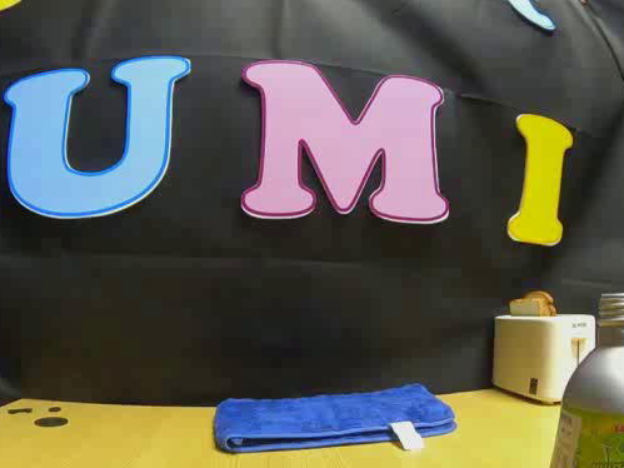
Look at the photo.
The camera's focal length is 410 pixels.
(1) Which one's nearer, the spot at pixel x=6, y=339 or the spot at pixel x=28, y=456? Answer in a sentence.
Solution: In the comparison between the spot at pixel x=6, y=339 and the spot at pixel x=28, y=456, the closer to the camera is the spot at pixel x=28, y=456.
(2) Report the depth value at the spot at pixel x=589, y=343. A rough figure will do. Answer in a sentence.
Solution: The scene depth at the spot at pixel x=589, y=343 is 56 centimeters.
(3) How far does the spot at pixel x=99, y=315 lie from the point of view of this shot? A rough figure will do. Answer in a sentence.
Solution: The picture puts the spot at pixel x=99, y=315 at a depth of 57 centimeters.
